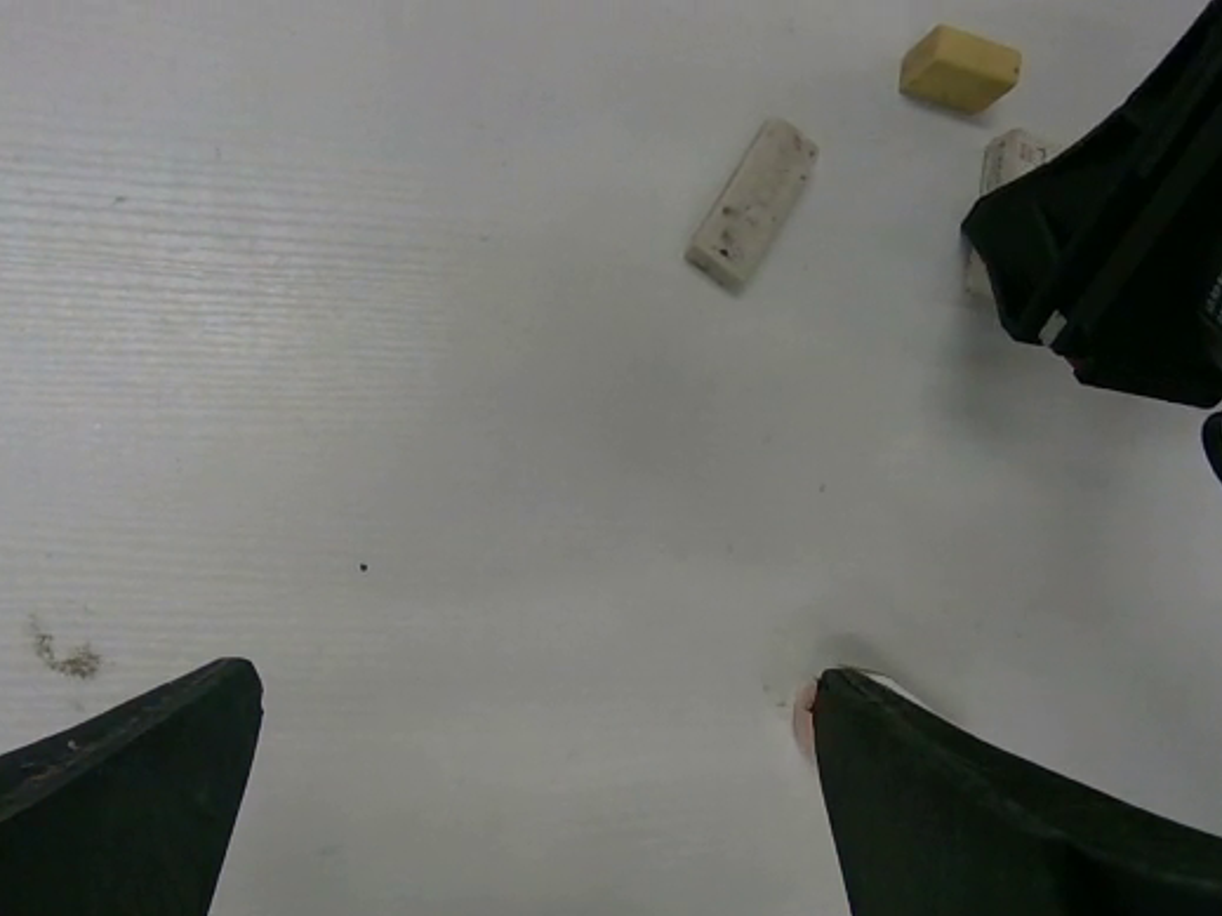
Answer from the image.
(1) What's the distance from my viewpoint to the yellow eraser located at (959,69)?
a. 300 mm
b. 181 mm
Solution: a
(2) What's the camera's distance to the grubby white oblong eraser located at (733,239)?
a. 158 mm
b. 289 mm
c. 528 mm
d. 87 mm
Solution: b
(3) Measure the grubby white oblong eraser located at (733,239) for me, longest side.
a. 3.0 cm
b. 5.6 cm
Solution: b
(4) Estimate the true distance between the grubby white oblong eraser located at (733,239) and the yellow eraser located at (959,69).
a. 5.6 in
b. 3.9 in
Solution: b
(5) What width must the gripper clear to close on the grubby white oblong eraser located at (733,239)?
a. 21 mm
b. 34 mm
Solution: a
